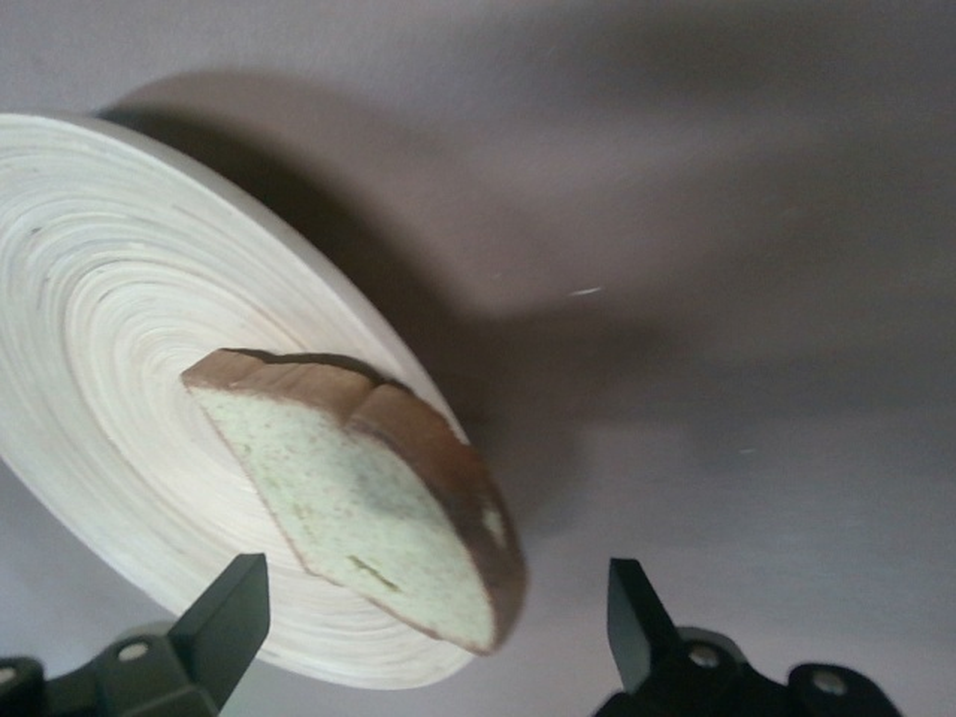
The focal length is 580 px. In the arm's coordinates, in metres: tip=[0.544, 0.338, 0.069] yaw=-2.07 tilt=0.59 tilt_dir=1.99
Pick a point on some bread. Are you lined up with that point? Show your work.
Bread: at (386, 507)
Spot straight below the gripper: (462, 536)
Offset right in the picture ≈ -0.028 m
Offset up in the picture ≈ -0.003 m
Picture right, in the arm's axes = (cos(yaw), sin(yaw)) = (cos(-2.07), sin(-2.07)) = (-0.479, -0.878)
Picture up, in the arm's axes = (-sin(yaw), cos(yaw)) = (0.878, -0.479)
Move = offset right × picture right + offset up × picture up = -0.028 × (-0.479, -0.878) + (-0.003) × (0.878, -0.479) = (0.011, 0.026) m
Target = tip + move = (0.544, 0.338) + (0.011, 0.026) = (0.555, 0.364) m
Length of the move = √(0.011² + 0.026²) = 0.028 m
Lined up (within 0.02 m)? 0.028 ≥ 0.02, so no
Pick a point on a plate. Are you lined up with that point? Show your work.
Plate: at (141, 265)
Spot straight below the gripper: (462, 536)
Offset right in the picture ≈ -0.151 m
Offset up in the picture ≈ 0.050 m
Picture right, in the arm's axes = (cos(yaw), sin(yaw)) = (cos(-2.07), sin(-2.07)) = (-0.479, -0.878)
Picture up, in the arm's axes = (-sin(yaw), cos(yaw)) = (0.878, -0.479)
Move = offset right × picture right + offset up × picture up = -0.151 × (-0.479, -0.878) + 0.050 × (0.878, -0.479) = (0.116, 0.109) m
Target = tip + move = (0.544, 0.338) + (0.116, 0.109) = (0.660, 0.447) m
Length of the move = √(0.116² + 0.109²) = 0.159 m
Lined up (within 0.02 m)? 0.159 ≥ 0.02, so no
